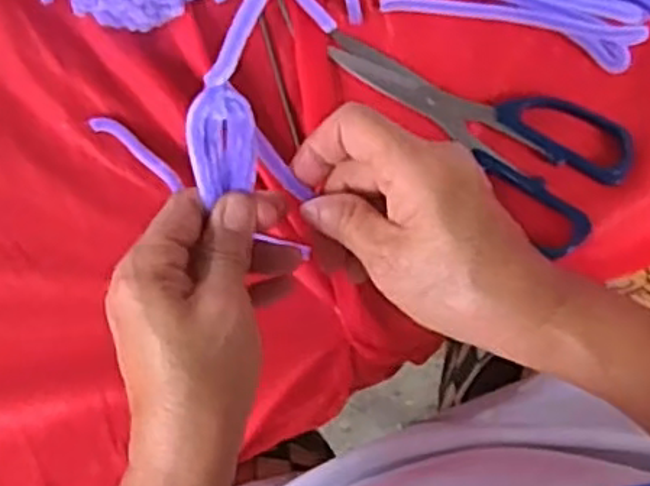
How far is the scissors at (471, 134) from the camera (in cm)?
44.4
